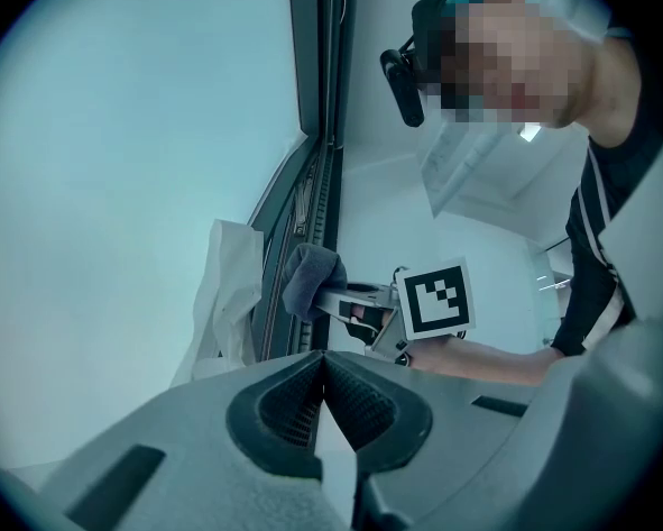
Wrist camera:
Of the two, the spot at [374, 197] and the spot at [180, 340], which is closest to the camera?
The spot at [180, 340] sits closer.
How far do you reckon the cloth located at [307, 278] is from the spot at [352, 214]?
The distance is about 253 mm.
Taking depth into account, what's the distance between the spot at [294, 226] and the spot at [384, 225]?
Straight line: 210 mm.
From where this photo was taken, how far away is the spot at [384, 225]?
Estimated at 394 mm.
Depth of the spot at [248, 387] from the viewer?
Approximately 60 mm.
